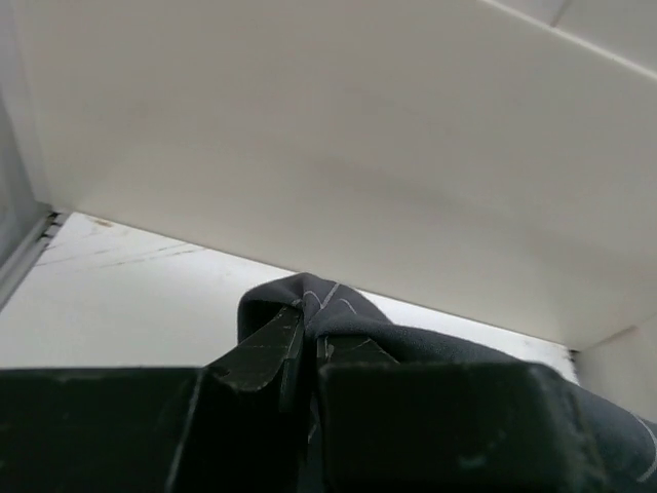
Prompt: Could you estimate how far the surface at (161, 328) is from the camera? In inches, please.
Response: 25.4 in

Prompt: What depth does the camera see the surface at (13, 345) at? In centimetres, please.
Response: 56.1 cm

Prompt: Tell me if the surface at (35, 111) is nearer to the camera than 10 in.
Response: no

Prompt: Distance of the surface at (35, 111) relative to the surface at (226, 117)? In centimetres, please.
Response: 28.8 cm

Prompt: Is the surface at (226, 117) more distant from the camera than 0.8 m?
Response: no

